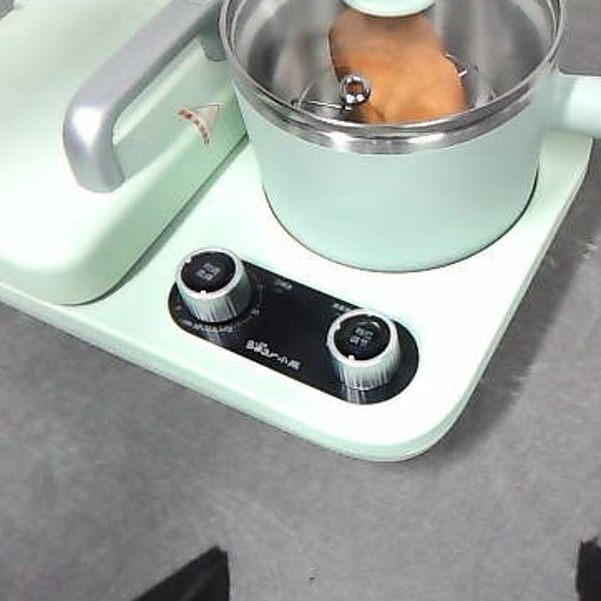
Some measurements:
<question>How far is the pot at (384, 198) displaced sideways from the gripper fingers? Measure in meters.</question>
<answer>Left 0.008 metres.</answer>
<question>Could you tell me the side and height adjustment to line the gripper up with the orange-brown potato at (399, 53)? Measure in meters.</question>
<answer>Left 0.001 metres / up 0.092 metres.</answer>
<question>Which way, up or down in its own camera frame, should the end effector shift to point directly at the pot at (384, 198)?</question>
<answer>Up.</answer>
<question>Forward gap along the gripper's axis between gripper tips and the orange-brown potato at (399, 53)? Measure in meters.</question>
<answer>0.277 metres.</answer>
